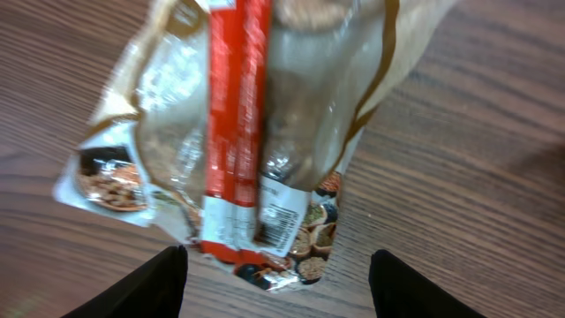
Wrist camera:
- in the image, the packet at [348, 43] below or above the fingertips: above
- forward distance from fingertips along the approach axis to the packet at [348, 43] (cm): 6.0
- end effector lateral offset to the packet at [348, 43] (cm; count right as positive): +2.9
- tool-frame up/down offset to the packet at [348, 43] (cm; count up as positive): +6.5
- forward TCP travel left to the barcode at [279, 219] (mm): 40
